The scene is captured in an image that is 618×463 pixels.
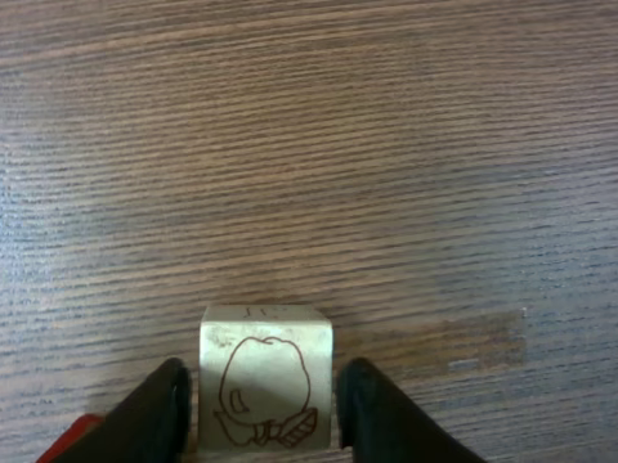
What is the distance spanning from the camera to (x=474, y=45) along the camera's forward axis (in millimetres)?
137

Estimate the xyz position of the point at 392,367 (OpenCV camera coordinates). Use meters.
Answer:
(0.025, 0.041, 0.129)

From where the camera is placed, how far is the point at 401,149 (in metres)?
0.132

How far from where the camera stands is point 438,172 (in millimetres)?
134

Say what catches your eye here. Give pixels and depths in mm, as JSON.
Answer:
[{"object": "cream cube", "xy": [264, 373], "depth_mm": 92}]

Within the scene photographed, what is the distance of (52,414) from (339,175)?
10.9 centimetres

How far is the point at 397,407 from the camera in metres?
0.071

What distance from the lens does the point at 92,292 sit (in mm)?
115

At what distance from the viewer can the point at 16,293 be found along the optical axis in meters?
0.112

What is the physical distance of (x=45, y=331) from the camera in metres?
0.113

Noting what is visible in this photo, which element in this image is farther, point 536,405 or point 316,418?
point 536,405

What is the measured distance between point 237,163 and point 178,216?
0.024m

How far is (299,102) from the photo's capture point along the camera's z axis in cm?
12.8

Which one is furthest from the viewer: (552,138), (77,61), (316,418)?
(552,138)

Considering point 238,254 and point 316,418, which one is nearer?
point 316,418

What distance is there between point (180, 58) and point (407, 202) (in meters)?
0.082

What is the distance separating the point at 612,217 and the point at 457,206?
52mm

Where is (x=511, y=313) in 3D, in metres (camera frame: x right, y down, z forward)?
(0.063, 0.026, 0.136)
